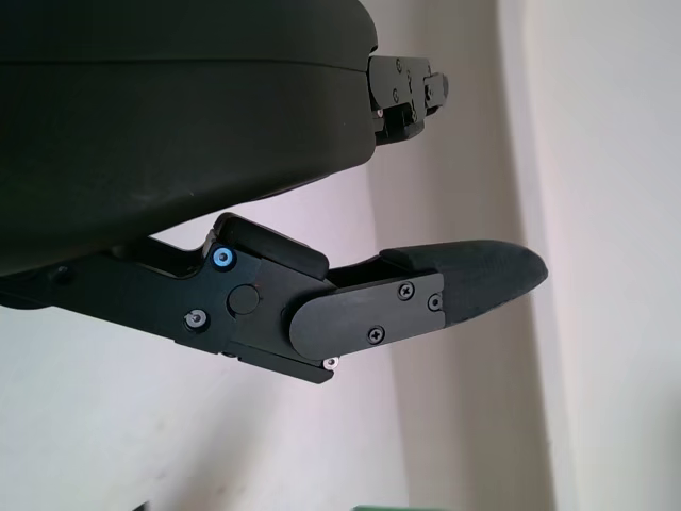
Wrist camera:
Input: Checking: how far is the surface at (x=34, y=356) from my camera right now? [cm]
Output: 15 centimetres
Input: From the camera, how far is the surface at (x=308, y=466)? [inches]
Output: 14 inches
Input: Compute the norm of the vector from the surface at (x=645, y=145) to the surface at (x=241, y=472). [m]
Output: 0.56 metres
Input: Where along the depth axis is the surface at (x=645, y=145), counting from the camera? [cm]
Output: 50 centimetres
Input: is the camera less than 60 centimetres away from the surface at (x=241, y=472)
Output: Yes
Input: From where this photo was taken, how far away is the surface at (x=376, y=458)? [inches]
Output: 20 inches
